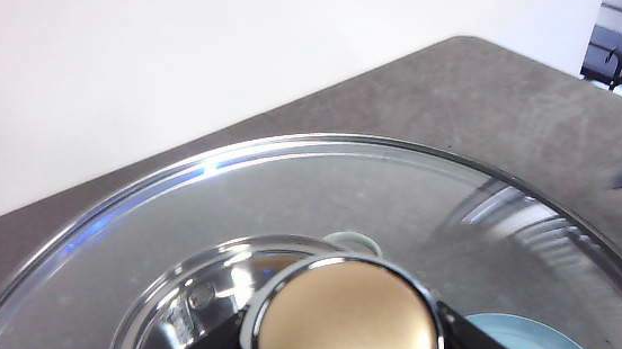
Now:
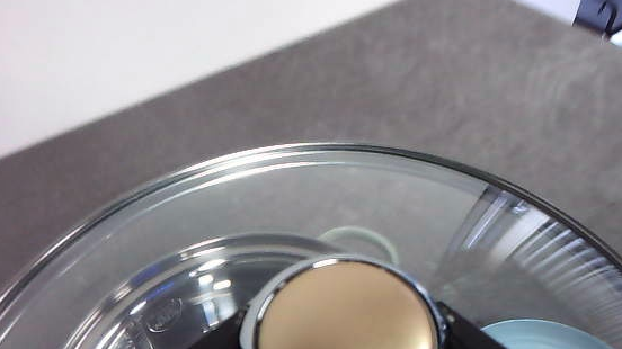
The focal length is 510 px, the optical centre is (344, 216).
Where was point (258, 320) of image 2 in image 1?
moved
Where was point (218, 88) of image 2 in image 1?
[249, 130]
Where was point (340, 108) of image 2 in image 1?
hidden
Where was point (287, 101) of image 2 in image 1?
hidden
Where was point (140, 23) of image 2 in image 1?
[187, 77]
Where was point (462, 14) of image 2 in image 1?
[464, 65]
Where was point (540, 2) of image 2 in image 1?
[545, 54]
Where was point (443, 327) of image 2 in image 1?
on the gripper
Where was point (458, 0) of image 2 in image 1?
[461, 54]
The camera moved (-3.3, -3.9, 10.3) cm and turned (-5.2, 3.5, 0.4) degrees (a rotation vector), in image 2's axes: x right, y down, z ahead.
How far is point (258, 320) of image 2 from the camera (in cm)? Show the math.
Same point in image 1: it moved, so can't triangulate
Depth by eye: about 10.1 cm
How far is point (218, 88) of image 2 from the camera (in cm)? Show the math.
Same point in image 1: (249, 130)
Lens distortion: small
Corrected for the turn = (249, 130) rotated by (5.2, -3.5, -0.4) degrees = (213, 81)
Parallax in y = 81 - 88 = -7 px, too small to triangulate
Depth by eye: about 74.2 cm
